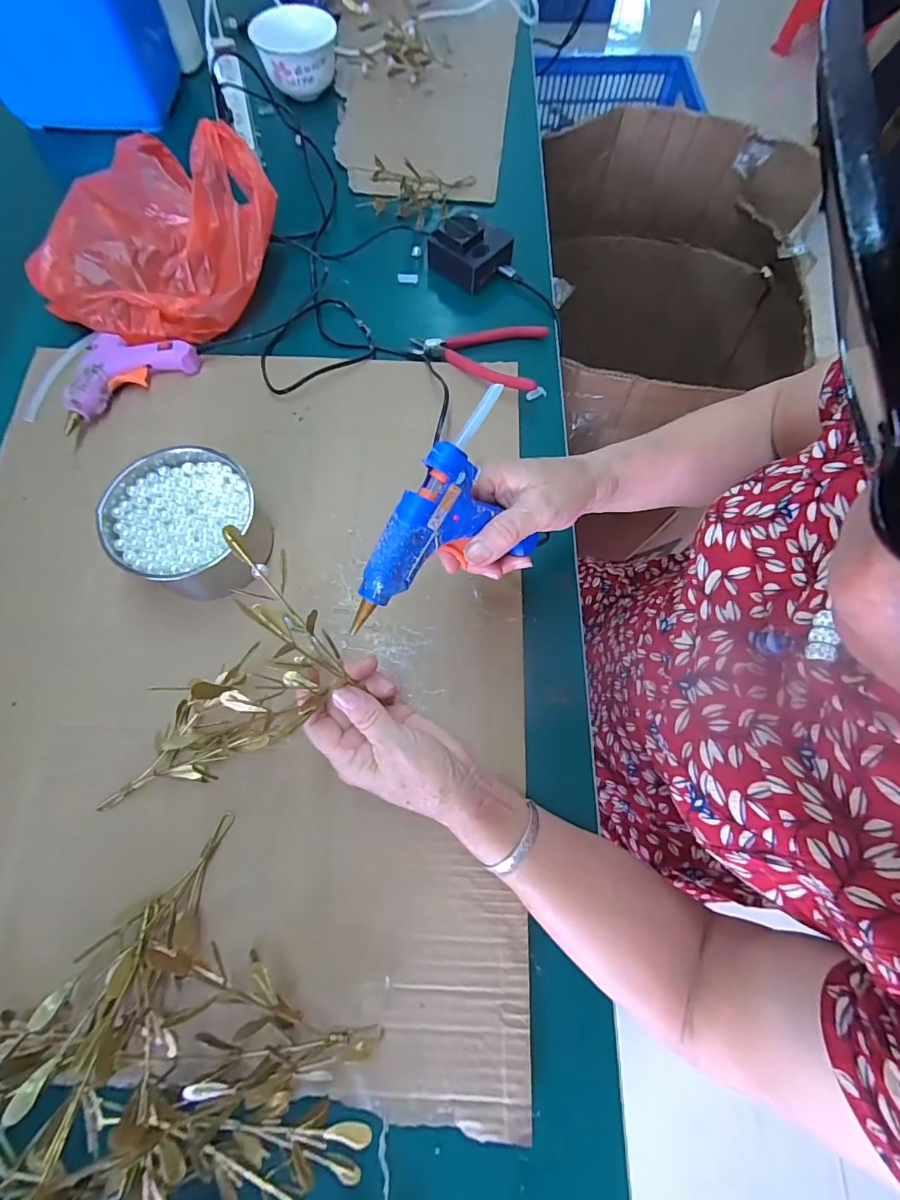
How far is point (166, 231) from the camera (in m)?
0.457
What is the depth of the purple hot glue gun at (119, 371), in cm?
47.5
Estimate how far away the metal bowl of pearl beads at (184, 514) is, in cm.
40.8
